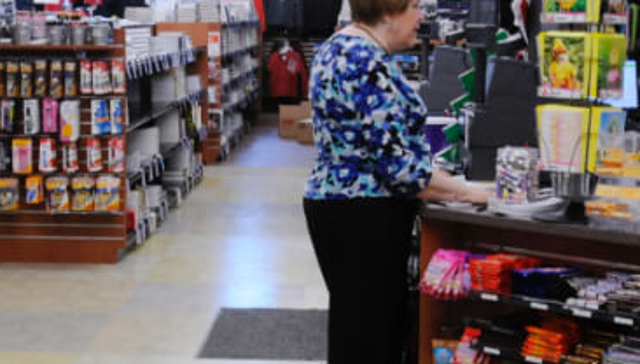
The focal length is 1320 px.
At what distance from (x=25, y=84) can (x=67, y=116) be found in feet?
1.08

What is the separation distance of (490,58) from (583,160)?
1.20m

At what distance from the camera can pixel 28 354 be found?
5.99 metres

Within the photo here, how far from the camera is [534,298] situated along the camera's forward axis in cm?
383

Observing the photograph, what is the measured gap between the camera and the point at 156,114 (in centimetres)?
1010

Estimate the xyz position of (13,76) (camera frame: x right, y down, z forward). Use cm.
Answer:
(-189, -65, 803)

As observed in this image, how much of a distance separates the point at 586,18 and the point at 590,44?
13 cm

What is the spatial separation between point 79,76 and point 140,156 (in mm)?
1225

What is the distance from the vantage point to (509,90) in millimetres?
4508

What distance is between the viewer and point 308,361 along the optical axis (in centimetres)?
597

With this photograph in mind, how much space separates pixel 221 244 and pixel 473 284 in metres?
5.19

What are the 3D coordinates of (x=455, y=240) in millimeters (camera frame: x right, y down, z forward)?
(434, 189, 4280)

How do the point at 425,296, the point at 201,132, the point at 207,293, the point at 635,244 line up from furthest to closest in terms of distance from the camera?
the point at 201,132 → the point at 207,293 → the point at 425,296 → the point at 635,244

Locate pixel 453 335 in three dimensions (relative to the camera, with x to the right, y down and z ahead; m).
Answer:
(0.42, 0.49, 4.22)

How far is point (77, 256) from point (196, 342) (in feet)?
7.20

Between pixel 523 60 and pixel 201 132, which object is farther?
pixel 201 132

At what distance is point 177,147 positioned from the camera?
11.0 metres

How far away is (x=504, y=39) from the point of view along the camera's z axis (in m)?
5.55

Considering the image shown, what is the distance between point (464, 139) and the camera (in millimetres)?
4841

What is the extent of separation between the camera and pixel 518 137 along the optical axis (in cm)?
455

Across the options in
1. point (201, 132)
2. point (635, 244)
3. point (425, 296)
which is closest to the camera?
point (635, 244)

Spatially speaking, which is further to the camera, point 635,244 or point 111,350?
point 111,350

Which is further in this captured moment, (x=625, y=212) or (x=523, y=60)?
(x=523, y=60)
